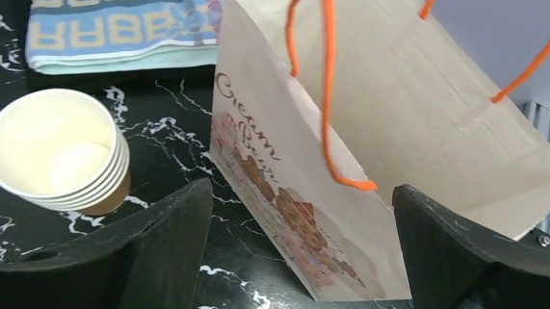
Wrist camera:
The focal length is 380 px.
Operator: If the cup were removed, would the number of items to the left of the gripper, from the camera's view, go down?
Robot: Yes
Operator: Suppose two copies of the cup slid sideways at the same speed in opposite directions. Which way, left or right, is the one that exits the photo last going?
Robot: Right
